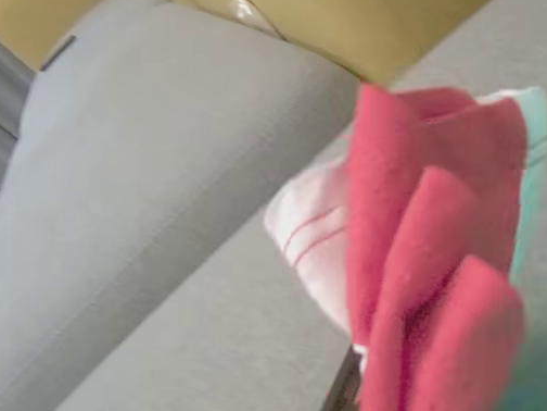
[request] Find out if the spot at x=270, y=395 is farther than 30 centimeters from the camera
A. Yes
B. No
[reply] B.
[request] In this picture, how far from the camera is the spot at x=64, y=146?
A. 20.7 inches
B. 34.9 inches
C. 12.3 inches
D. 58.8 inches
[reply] B.
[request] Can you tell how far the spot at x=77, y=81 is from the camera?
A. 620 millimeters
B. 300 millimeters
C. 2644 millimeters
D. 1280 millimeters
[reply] D.
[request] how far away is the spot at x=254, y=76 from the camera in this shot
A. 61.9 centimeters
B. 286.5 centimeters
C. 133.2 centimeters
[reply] A.
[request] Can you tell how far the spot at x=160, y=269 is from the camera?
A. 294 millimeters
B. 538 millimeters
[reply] B.
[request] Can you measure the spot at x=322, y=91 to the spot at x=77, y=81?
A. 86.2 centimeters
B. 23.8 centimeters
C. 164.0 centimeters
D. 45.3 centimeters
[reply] A.
